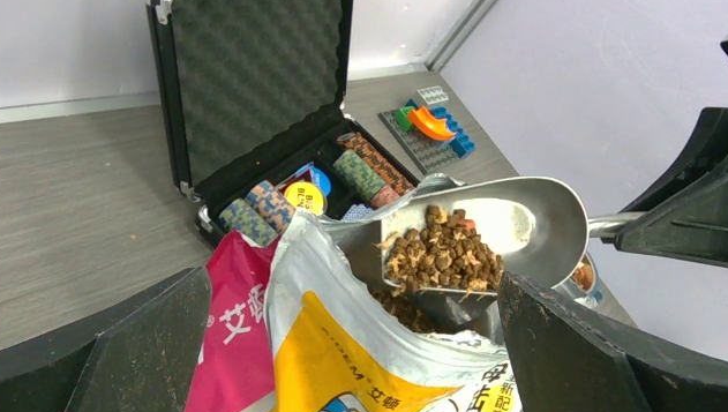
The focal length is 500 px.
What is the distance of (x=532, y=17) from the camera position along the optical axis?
0.89 m

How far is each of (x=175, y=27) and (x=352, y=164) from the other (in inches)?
11.60

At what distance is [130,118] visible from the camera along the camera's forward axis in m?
0.58

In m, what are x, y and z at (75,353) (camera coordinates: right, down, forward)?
(-0.047, 0.024, 0.080)

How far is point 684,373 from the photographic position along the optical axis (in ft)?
0.23

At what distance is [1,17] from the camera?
0.44 metres

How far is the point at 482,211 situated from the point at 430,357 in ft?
0.48

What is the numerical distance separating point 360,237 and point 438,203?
0.06m

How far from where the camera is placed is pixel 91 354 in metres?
0.08

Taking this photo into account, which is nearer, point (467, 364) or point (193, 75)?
point (467, 364)

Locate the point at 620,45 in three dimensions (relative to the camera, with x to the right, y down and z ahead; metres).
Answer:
(0.417, -0.261, 0.812)

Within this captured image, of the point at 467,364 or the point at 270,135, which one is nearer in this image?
the point at 467,364

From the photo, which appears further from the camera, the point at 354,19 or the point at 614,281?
the point at 614,281

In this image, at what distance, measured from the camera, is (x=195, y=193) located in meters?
0.51

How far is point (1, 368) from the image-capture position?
7.1 cm

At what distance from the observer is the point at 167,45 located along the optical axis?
1.379 ft

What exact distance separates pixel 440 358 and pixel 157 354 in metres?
0.14

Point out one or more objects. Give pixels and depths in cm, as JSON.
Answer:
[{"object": "metal scoop", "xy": [501, 219], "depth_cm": 34.6}]
